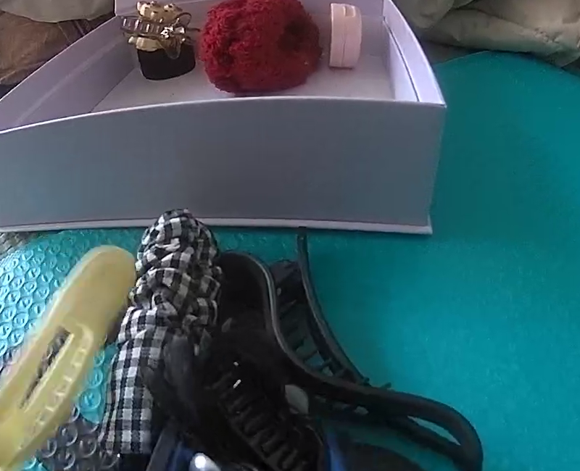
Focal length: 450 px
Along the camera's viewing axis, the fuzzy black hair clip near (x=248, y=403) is 0.113 metres out.
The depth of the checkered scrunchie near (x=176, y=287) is 0.138 metres.
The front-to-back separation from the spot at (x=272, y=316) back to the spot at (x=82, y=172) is 0.046 metres.
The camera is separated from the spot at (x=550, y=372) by 0.140 metres.
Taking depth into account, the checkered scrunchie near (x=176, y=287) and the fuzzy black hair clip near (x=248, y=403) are 0.046 metres apart.
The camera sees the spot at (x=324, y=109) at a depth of 0.156 metres.
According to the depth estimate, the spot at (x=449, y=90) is 0.299 metres from the camera.
